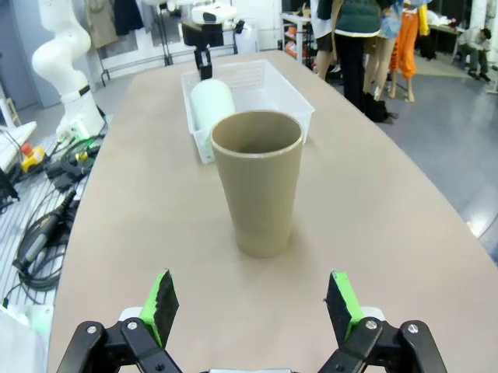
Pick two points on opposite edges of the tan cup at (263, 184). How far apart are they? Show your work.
Real size: about 7.2 cm
Edges: (222, 184), (296, 184)
Size in the image = 296 - 222 = 74 px
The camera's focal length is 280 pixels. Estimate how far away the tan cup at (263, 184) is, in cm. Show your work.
Depth = focal length * real size / size in the image = 280 * 7.2 / 74 = 27.2 cm
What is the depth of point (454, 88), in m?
2.88
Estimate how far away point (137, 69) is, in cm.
361.0
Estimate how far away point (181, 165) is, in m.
0.49
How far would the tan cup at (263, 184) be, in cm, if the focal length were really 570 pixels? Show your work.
Depth = focal length * real size / size in the image = 570 * 7.2 / 74 = 55.5 cm
